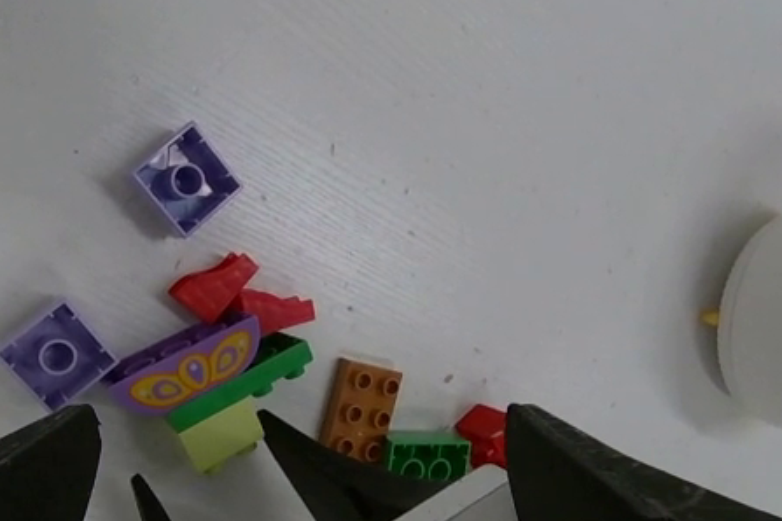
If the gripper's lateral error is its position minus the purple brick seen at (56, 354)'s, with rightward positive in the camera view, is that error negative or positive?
Positive.
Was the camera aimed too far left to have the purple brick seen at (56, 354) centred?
No.
